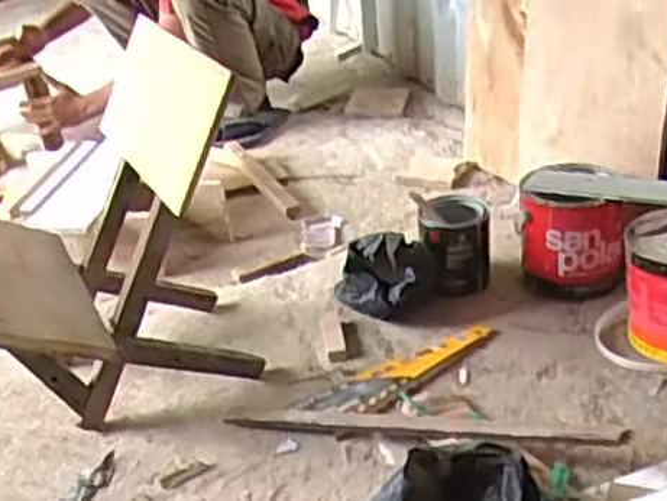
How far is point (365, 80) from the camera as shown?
2423 millimetres

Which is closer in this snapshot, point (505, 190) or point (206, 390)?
point (206, 390)

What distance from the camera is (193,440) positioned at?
116.4 cm

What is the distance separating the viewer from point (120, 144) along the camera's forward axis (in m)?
1.235

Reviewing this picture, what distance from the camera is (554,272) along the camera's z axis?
1.354m

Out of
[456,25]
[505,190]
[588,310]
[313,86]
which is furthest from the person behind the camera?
[313,86]

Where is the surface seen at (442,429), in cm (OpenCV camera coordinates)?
(12.7, 20.9, 107.6)

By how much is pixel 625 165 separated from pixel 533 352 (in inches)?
14.62

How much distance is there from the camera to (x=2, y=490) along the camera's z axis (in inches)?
44.13

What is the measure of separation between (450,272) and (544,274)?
0.144 metres

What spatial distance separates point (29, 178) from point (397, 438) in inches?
45.36

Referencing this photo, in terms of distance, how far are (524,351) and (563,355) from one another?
0.051 meters

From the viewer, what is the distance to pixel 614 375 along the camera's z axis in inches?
46.19

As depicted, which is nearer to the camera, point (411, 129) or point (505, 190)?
point (505, 190)

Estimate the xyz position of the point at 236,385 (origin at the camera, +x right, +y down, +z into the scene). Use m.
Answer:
(-0.129, 0.180, 1.227)

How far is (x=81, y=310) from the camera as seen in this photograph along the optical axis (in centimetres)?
113.7

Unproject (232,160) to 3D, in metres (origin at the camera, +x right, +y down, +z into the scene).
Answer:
(-0.211, -0.188, 1.924)

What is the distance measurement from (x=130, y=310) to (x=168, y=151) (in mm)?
208

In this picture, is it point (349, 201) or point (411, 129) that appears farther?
point (411, 129)

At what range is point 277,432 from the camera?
114.7cm

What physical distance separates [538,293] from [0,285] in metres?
0.757

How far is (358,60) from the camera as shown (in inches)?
95.92

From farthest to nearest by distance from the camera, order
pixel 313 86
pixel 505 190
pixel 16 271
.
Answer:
1. pixel 313 86
2. pixel 505 190
3. pixel 16 271
